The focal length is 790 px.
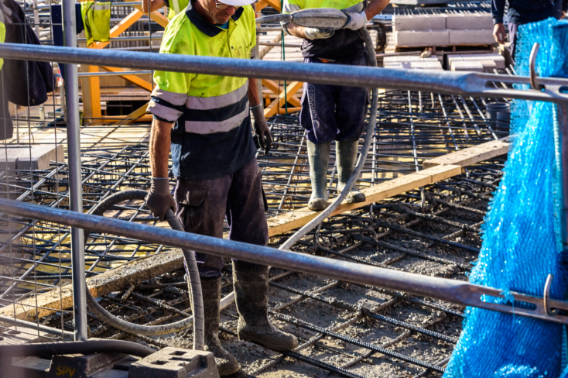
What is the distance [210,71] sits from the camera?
82.2 inches

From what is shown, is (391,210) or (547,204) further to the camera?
(391,210)

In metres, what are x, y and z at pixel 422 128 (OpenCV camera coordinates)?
(1.54, -0.67, 8.76)

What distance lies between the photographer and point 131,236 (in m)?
2.27

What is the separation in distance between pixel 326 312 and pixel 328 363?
0.69 m

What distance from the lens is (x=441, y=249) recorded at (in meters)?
5.55

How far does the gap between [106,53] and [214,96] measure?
1431mm

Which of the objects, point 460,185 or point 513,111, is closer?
point 513,111

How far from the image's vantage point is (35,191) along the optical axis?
6237 mm

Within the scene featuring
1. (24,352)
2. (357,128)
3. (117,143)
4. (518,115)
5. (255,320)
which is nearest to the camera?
(518,115)

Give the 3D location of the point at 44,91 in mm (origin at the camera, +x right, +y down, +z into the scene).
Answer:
(-1060, -430, 3490)

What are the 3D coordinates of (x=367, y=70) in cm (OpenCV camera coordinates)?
(19, -28, 185)

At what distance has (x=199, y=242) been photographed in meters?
2.16

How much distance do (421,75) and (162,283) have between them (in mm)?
3508

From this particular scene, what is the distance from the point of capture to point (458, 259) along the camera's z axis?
5324mm

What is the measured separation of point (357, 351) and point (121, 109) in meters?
8.21

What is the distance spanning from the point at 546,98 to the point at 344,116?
399cm

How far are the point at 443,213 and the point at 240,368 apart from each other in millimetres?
2916

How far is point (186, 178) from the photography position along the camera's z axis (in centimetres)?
379

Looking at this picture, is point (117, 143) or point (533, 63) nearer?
point (533, 63)

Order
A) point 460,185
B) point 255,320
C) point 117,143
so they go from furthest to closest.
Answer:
point 117,143
point 460,185
point 255,320

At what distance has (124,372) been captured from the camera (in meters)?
2.95

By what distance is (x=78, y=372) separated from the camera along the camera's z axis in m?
2.91
